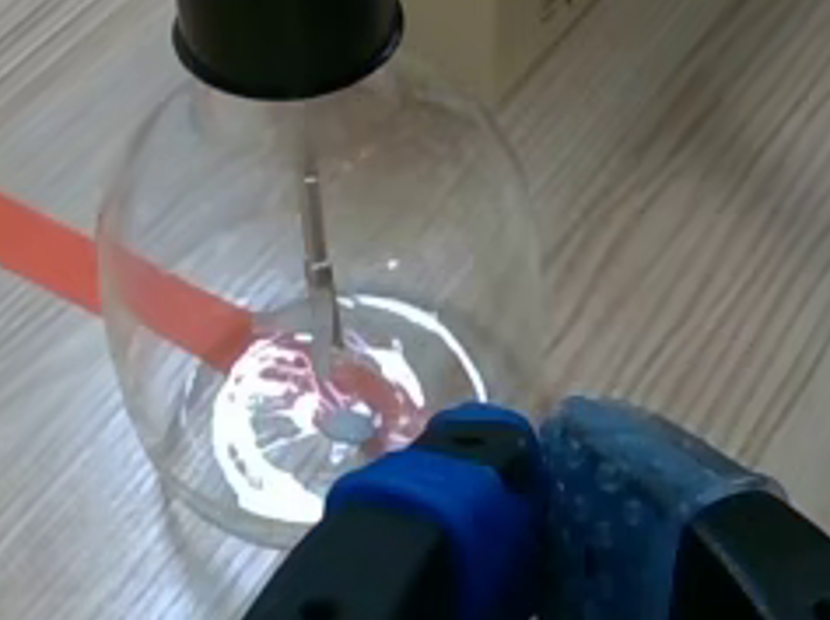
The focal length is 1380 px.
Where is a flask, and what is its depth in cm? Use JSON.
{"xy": [320, 257], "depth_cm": 25.1}
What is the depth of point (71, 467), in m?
0.33
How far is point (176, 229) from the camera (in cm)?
25.5
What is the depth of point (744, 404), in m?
0.33
